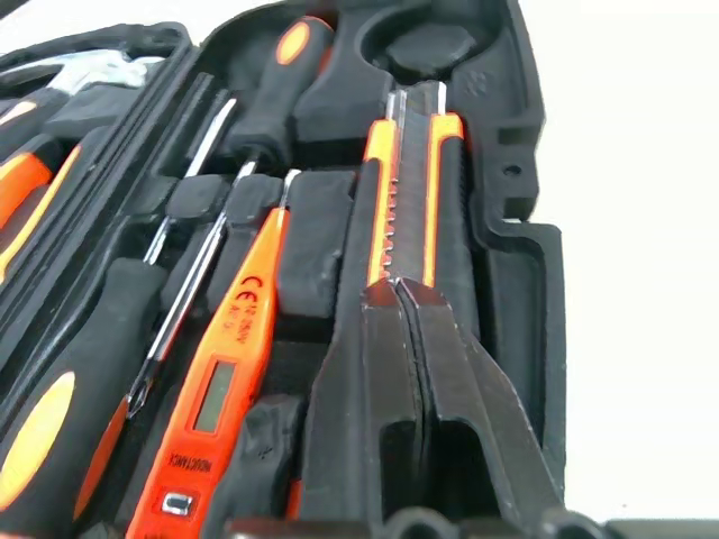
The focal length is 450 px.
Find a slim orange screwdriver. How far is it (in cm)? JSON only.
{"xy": [216, 382], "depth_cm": 10.3}
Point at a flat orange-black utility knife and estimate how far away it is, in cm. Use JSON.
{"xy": [383, 152], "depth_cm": 12.3}
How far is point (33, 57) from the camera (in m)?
0.222
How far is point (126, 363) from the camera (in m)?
0.116
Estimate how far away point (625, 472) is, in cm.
9.2
